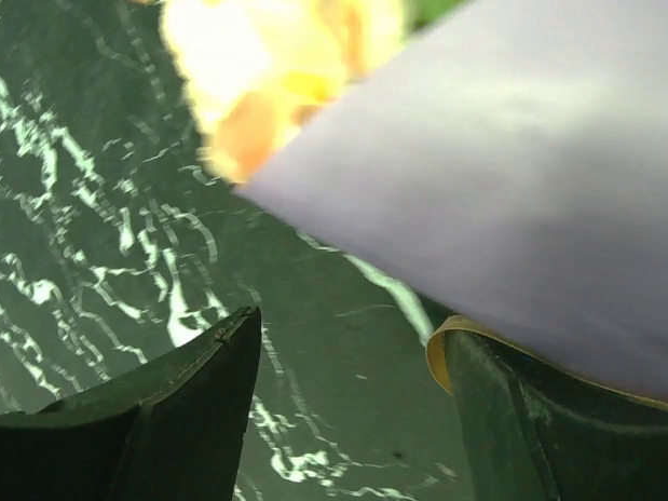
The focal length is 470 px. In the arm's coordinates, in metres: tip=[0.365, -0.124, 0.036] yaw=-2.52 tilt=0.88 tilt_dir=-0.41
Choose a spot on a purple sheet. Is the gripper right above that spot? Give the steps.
Purple sheet: at (631, 274)
Where the gripper would land: (379, 306)
Offset right in the image ≈ 0.077 m
Offset up in the image ≈ 0.028 m
Image right, in the arm's axes = (cos(yaw), sin(yaw)) = (cos(-2.52), sin(-2.52)) = (-0.813, -0.582)
Image up, in the arm's axes = (-sin(yaw), cos(yaw)) = (0.582, -0.813)
Move = offset right × image right + offset up × image up = 0.077 × (-0.813, -0.582) + 0.028 × (0.582, -0.813) = (-0.046, -0.068) m
New position = tip + move = (0.365, -0.124) + (-0.046, -0.068) = (0.319, -0.192) m
Distance to move = √((-0.046)² + (-0.068)²) = 0.082 m
Lined up (within 0.02 m)? 0.082 ≥ 0.02, so no
